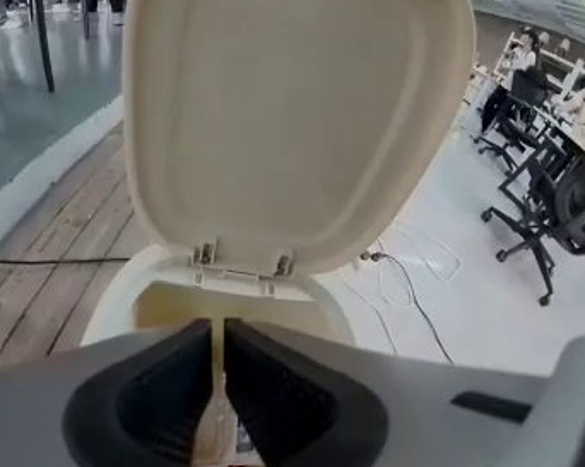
### What is the depth value of the spot at pixel [115, 137] in mm? A rough figure will do.
678

### Which has the lower depth value, the spot at pixel [418, 286] or the spot at pixel [303, 283]?
spot at pixel [303, 283]

### In three-dimensional space, how far apart are the spot at pixel [158, 118] and the spot at pixel [79, 192] in mm? A rough figure will do.
606

### How far off is the spot at pixel [356, 279] from whoever took this picture in mm? A rough figure will do.
915

### Could you check if the spot at pixel [158, 118] is closer to the camera than 300 mm?
yep

### How far is the spot at pixel [79, 192] from me, looking through this camera in mm? A rough figure will do.
506

### quick q: the spot at pixel [112, 199] under 300 mm from the cam?
nope

### Now find how far the spot at pixel [303, 283] is from the spot at pixel [418, 286]. Measure in mm. A rough figure will do.
922

